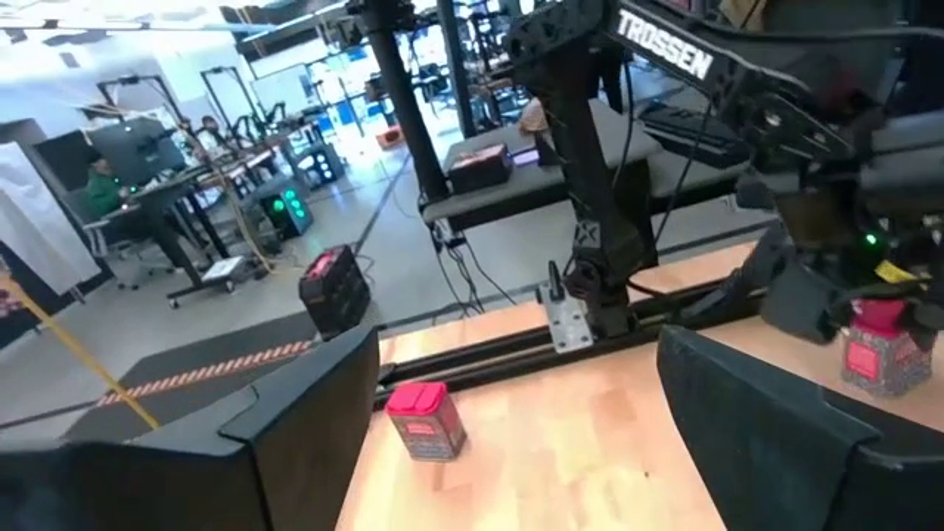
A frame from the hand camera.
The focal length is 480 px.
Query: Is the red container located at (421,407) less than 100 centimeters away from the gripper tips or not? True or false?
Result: true
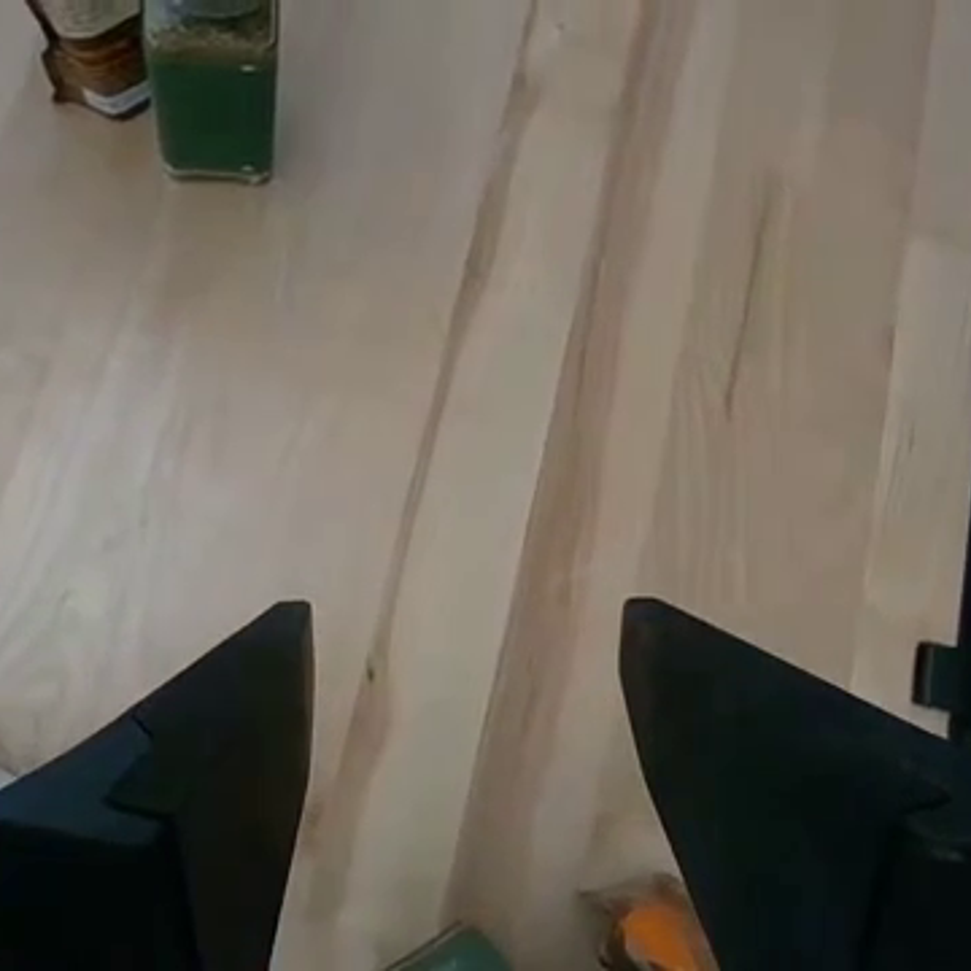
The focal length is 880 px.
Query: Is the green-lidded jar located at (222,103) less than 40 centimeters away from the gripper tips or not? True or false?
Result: true
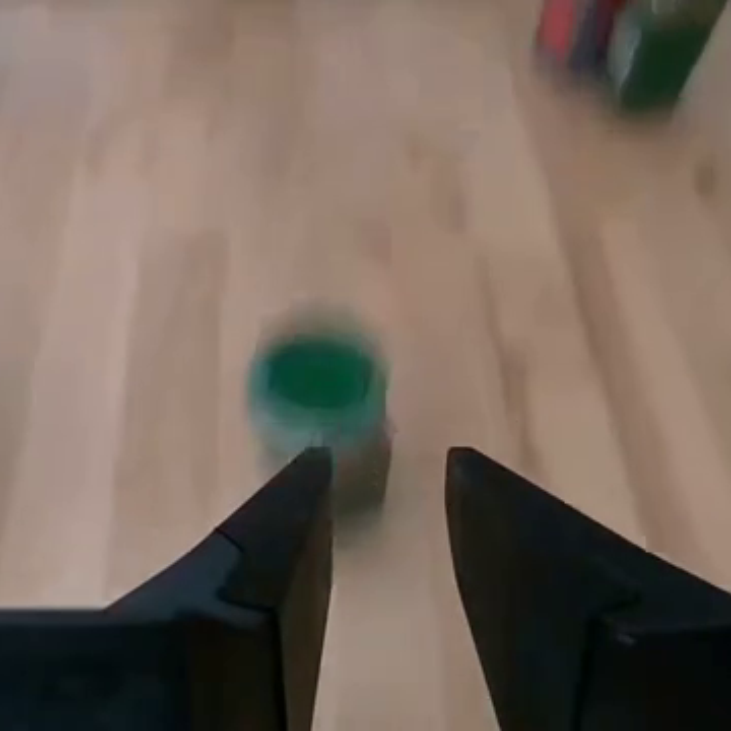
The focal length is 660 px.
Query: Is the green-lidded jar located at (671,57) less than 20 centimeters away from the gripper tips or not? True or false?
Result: false
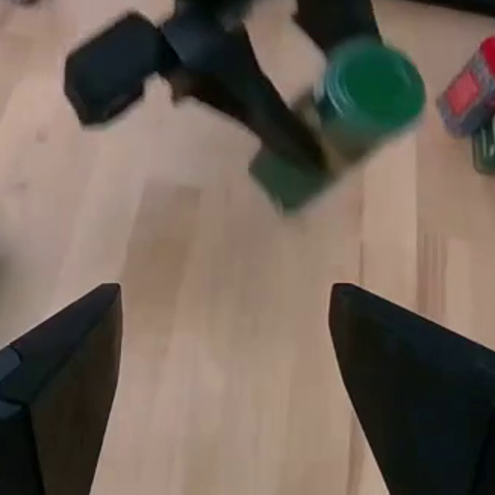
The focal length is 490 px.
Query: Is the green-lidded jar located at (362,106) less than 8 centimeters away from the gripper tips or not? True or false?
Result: false
